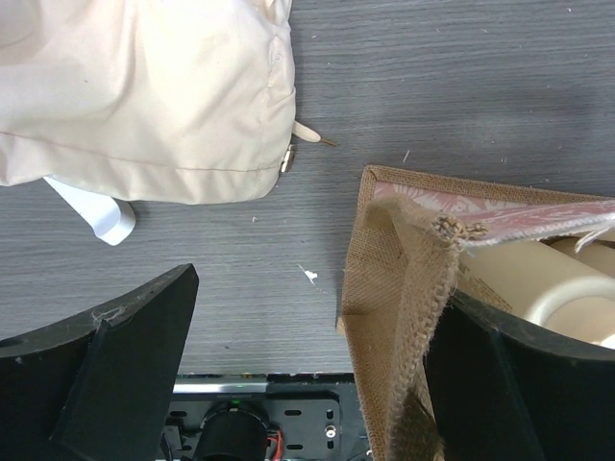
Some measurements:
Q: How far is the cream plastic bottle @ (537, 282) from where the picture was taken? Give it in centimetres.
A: 21.0 cm
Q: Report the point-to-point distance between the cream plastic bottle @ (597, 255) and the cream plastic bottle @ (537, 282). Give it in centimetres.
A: 10.8 cm
